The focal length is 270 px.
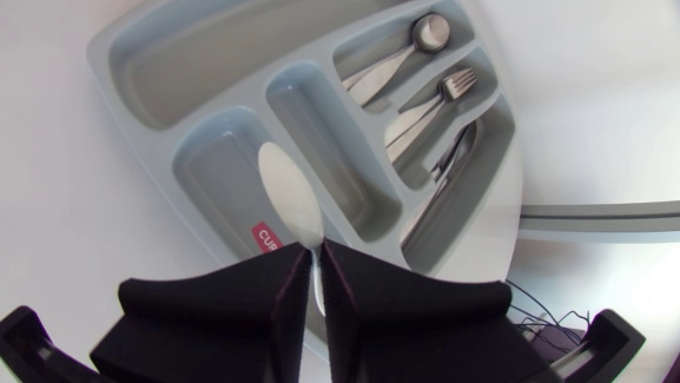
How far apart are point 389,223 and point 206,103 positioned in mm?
141

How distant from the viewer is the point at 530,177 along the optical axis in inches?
24.14

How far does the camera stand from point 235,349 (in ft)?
0.12

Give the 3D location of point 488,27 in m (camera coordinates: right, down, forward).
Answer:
(0.316, -0.328, 0.414)

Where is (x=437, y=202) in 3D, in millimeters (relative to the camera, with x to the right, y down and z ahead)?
(103, 12, 269)

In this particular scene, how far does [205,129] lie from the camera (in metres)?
0.13

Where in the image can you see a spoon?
(286,193)

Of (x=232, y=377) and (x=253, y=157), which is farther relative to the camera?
(x=253, y=157)

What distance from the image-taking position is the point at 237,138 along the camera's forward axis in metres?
0.16

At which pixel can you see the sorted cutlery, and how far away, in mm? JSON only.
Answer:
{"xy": [429, 106], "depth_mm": 263}

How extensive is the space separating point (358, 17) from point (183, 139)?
0.21m

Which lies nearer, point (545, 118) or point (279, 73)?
point (279, 73)

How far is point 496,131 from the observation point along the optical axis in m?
0.31

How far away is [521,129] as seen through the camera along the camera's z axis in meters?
0.56

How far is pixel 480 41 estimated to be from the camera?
0.836ft

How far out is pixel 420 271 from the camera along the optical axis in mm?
207

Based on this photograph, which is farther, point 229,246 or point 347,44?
point 347,44

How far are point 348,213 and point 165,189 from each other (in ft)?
0.41

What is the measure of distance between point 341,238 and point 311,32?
0.552 ft
